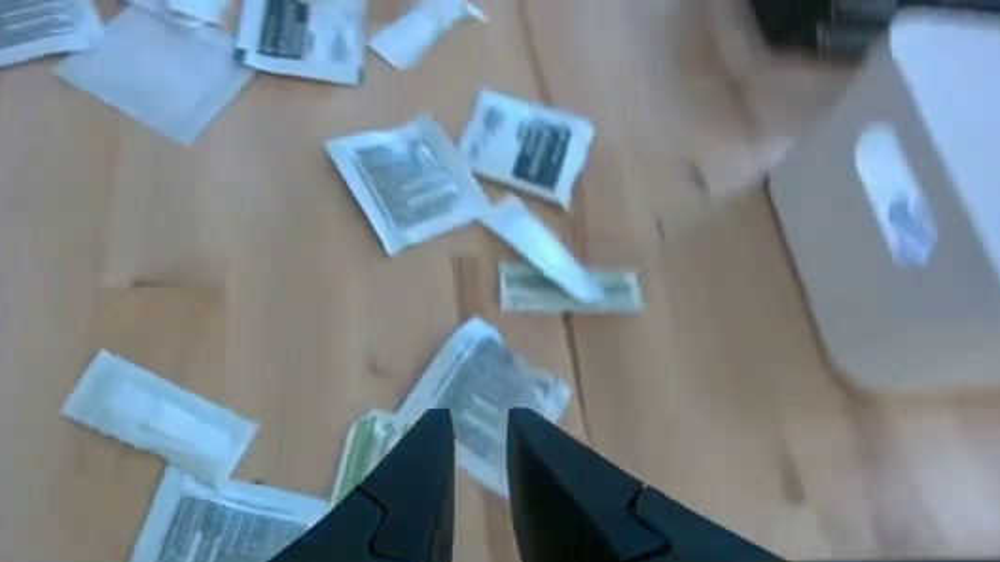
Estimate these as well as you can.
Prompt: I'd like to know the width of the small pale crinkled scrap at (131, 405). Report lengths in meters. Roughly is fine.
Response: 0.02 meters.

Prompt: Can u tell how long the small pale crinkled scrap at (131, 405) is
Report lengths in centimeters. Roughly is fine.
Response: 6 centimeters.

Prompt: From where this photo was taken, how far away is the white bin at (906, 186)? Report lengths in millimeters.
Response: 238 millimeters.

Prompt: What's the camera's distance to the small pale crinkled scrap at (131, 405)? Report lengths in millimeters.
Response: 207 millimeters.

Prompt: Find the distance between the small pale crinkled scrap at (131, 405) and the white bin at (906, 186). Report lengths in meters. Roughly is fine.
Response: 0.30 meters.

